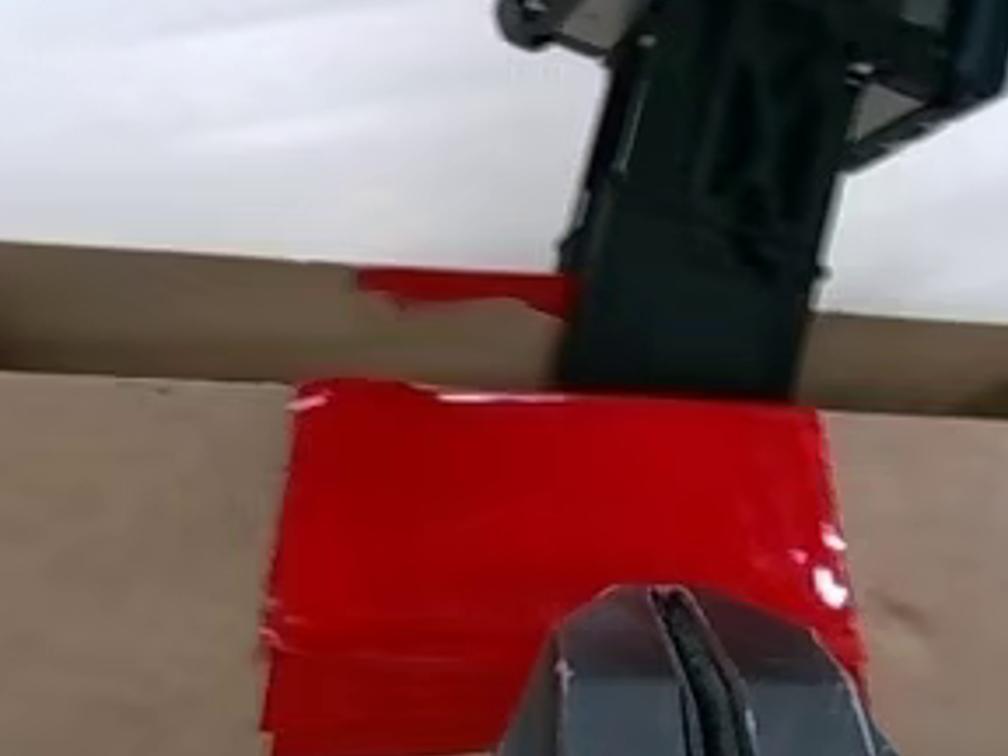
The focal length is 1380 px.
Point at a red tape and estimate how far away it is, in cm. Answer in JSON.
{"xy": [449, 526], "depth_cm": 11.0}
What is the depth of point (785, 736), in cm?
7.2
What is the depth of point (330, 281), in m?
0.134
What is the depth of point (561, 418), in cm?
11.9
